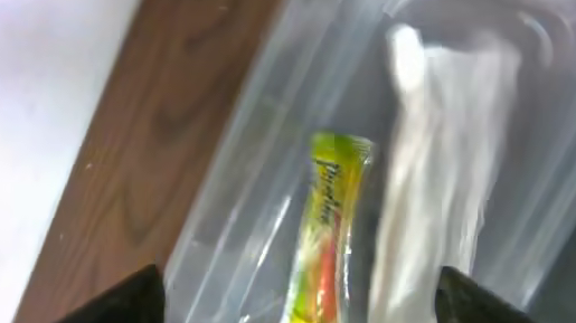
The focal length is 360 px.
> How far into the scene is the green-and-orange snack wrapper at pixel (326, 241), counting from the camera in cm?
22.7
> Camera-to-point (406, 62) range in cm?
21.7
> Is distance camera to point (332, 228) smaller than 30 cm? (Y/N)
Y
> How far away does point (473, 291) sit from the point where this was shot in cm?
7.7
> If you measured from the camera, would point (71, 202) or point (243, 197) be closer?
point (243, 197)
